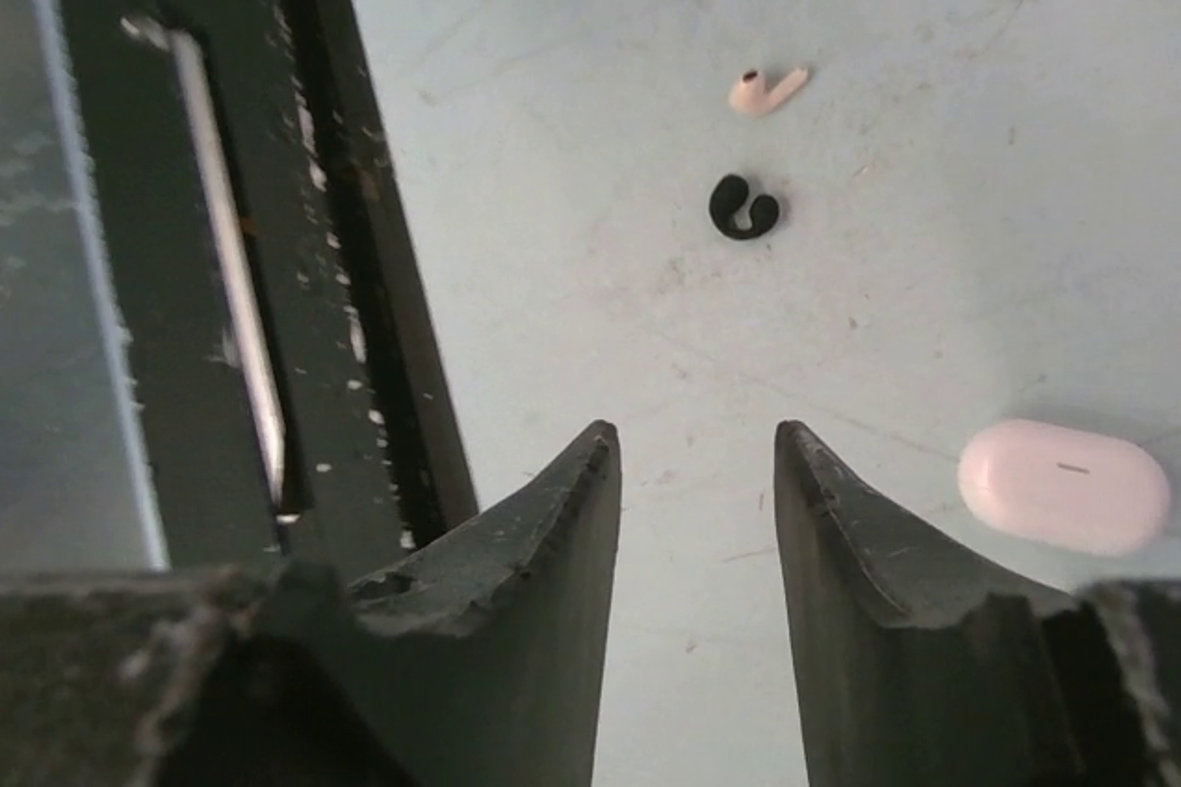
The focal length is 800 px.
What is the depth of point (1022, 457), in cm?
26.6
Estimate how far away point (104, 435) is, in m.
0.368
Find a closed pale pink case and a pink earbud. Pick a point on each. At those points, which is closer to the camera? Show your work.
Closed pale pink case: pixel (1063, 483), depth ~ 26.0 cm
Pink earbud: pixel (756, 95), depth ~ 30.4 cm
Compare the depths: 26.0 < 30.4
Closer to the camera: closed pale pink case
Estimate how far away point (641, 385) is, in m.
0.318
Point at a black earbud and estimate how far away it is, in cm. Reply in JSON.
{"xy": [736, 195], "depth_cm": 30.6}
